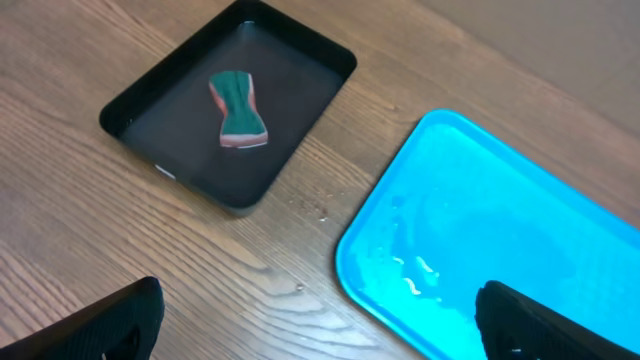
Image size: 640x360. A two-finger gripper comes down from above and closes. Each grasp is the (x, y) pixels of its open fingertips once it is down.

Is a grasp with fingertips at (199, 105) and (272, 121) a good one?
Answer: Yes

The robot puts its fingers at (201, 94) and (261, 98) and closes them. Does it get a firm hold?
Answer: Yes

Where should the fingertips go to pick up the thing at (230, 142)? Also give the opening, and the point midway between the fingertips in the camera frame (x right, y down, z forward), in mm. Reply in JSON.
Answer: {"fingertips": [[214, 119], [264, 113]], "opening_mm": 60, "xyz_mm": [-97, -77, 389]}

